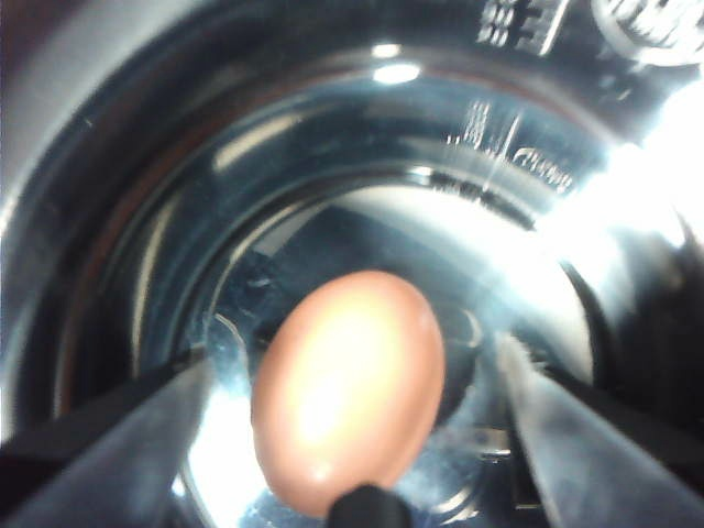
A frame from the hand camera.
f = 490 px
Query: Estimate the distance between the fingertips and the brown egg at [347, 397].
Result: 33 mm
